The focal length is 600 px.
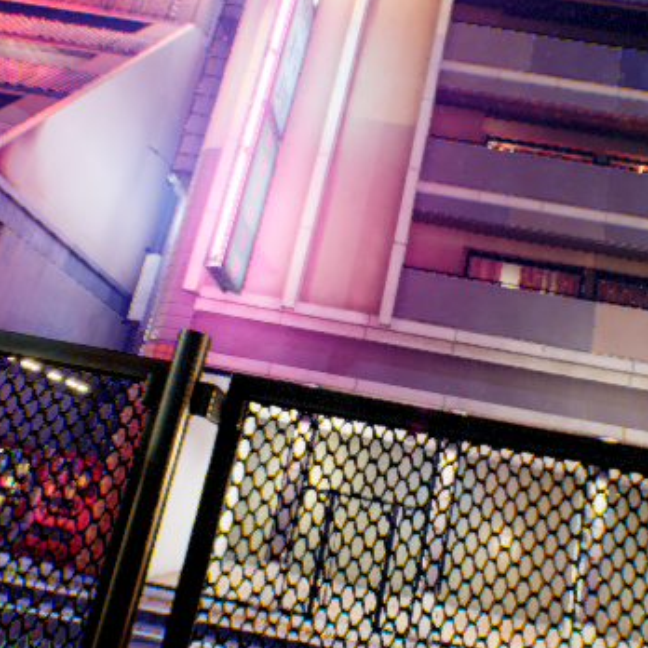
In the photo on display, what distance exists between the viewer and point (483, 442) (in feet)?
5.23

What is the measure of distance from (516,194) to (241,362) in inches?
265

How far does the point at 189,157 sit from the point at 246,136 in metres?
4.73

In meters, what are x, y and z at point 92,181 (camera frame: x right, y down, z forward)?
(-6.07, -3.73, 16.83)

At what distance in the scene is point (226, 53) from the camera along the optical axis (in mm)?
17235

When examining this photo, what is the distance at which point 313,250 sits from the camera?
1269 centimetres

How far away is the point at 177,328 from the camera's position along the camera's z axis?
40.7ft

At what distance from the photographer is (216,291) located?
12408 mm

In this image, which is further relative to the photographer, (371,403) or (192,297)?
(192,297)

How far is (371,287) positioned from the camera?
1230cm

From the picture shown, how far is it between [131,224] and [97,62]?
458 centimetres

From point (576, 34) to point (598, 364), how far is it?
9.29 metres

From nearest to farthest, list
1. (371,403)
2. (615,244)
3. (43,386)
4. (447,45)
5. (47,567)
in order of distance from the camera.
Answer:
(371,403), (47,567), (615,244), (447,45), (43,386)

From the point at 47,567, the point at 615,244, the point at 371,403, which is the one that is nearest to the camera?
the point at 371,403

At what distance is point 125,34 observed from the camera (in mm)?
20586

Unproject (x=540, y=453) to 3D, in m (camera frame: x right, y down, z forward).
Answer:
(0.60, 0.36, 1.57)

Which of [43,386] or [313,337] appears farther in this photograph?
[43,386]

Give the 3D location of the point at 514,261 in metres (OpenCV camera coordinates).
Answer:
(4.49, -1.43, 13.61)

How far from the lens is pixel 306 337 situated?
12.1 meters

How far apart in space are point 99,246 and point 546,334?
1257cm

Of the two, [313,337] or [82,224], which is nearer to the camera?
[313,337]

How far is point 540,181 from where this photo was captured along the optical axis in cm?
1252

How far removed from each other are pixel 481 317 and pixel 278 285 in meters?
4.20
